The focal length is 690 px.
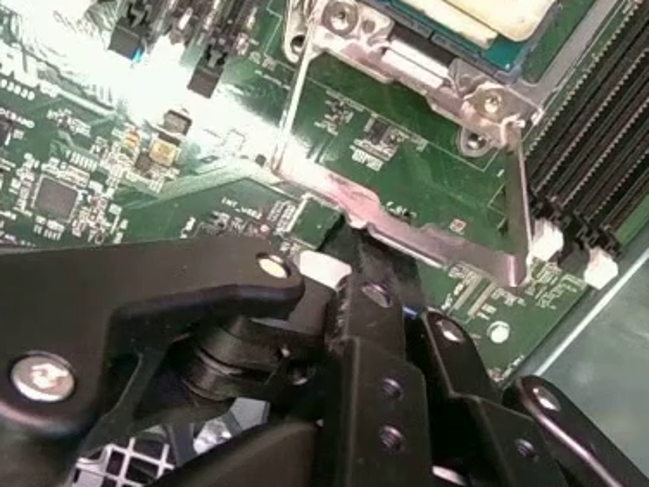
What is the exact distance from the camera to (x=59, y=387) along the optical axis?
68mm

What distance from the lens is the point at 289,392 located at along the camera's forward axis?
11.2cm

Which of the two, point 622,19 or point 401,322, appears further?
point 622,19

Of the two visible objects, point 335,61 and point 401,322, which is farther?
point 335,61

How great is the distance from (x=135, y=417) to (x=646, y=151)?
0.542 feet

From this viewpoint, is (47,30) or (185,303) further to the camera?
(47,30)

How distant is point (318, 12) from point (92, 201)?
8.7cm

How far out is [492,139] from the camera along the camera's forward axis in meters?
0.195

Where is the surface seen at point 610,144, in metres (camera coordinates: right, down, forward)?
(0.081, -0.028, 0.196)

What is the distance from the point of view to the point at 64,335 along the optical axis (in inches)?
2.96

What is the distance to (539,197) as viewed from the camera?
19.8cm

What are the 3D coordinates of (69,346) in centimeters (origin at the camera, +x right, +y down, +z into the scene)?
(-2.8, 1.1, 7.4)

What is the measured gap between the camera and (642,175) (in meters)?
0.200

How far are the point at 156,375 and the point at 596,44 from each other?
0.145m

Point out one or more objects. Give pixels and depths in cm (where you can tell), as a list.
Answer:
- silvery cpu cover (368,30): 17.8 cm
- thin silvery lever (525,197)

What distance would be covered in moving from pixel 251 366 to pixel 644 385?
13.7 cm

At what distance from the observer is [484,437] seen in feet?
0.303

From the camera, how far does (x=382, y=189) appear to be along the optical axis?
0.204m
